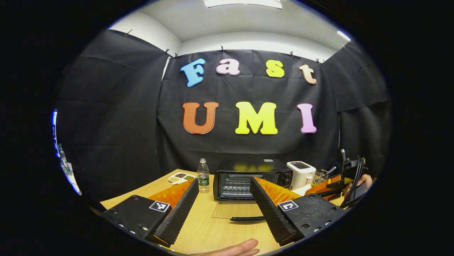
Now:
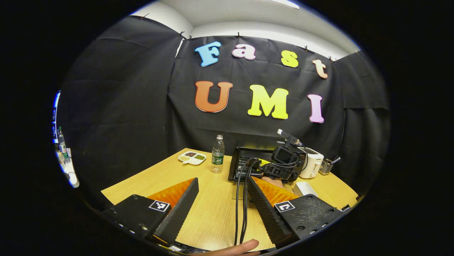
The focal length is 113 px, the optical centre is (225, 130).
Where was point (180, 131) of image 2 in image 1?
[171, 153]
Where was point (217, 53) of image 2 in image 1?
[201, 71]
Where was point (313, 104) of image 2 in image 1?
[304, 114]
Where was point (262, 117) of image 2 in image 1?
[250, 135]
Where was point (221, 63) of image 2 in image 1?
[206, 82]
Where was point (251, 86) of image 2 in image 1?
[237, 104]
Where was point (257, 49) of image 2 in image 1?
[241, 62]
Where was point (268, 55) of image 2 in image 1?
[252, 67]
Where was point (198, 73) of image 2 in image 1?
[184, 94]
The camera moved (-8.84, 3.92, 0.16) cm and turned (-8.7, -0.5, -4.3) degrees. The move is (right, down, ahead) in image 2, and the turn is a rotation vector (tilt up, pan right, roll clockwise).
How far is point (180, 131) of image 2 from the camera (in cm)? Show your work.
In image 1: (171, 153)
Lens distortion: too large to triangulate
Estimated depth ≈ 95.1 cm
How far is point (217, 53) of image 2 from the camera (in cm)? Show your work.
In image 1: (201, 71)
Lens distortion: too large to triangulate
Estimated depth ≈ 85.8 cm
